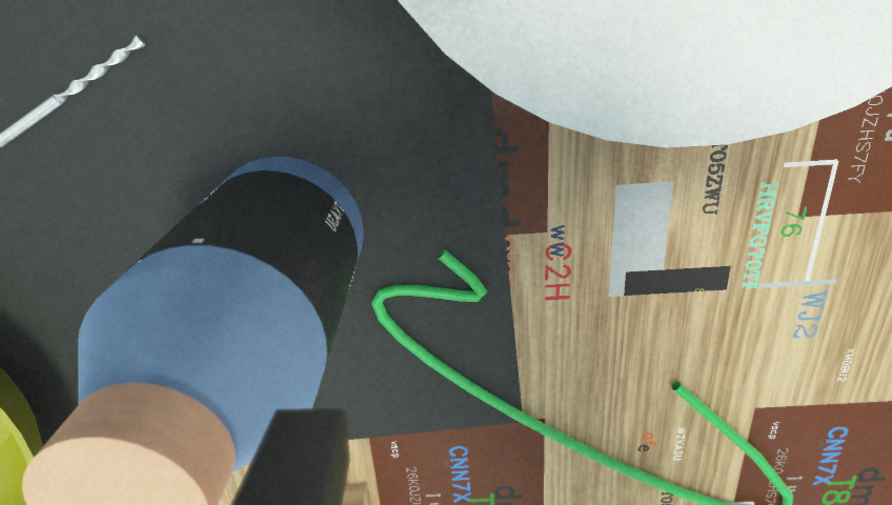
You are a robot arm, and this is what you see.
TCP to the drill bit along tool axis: 11.7cm
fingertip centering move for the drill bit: left 15.3cm, up 3.2cm
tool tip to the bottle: 8.8cm
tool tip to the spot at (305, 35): 14.9cm
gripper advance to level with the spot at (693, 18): 10.7cm
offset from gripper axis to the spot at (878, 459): right 15.3cm, down 12.4cm
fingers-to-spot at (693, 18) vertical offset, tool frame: up 5.4cm
